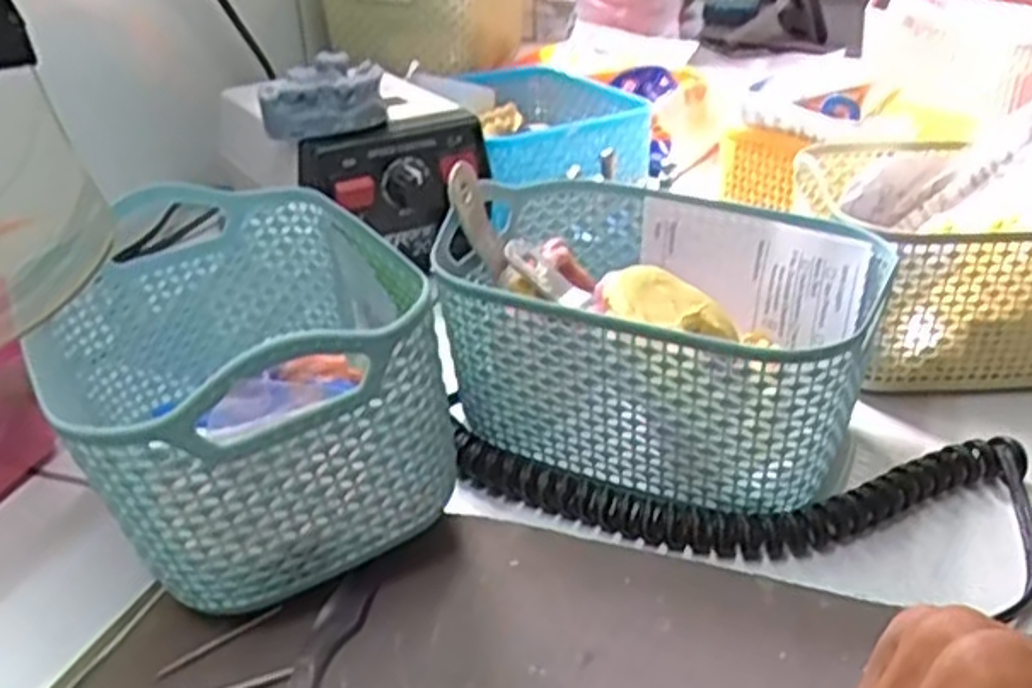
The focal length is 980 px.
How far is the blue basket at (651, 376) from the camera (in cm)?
40.3
